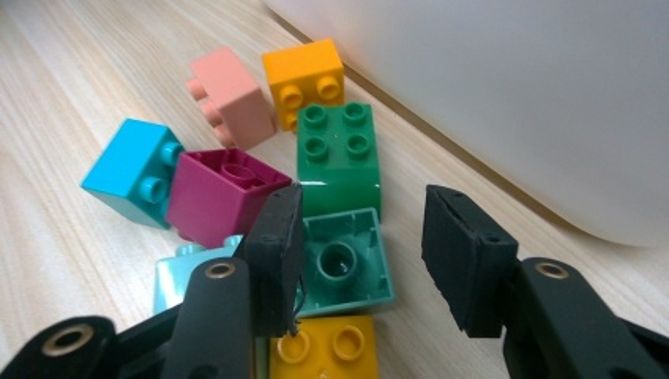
Depth of the surface at [97, 111] from the viewer?
1) 29.2cm
2) 17.7cm
Answer: 2
Depth of the surface at [18, 71] minus depth of the surface at [90, 196]?
1) 6.8cm
2) 4.2cm
Answer: 2
Give me the range from the camera to the surface at [616, 185].
1) 2.7cm
2) 1.4cm
3) 5.2cm
4) 9.9cm
Answer: 4
How big is the depth gap between the surface at [150, 109] and the surface at [510, 283]?
1) 6.2cm
2) 32.1cm
3) 18.5cm
4) 10.7cm
Answer: 4
Tell me the distance between the camera and the surface at [138, 231].
1) 14.3cm
2) 7.5cm
Answer: 1
How far is the surface at [18, 71] located from the surface at [90, 196]?
1) 10.8cm
2) 16.2cm
3) 7.2cm
Answer: 1
